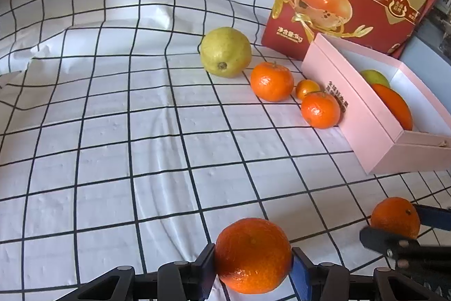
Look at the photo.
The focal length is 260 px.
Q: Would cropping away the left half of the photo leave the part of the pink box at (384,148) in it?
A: yes
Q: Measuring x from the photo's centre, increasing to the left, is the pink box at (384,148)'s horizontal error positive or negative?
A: negative
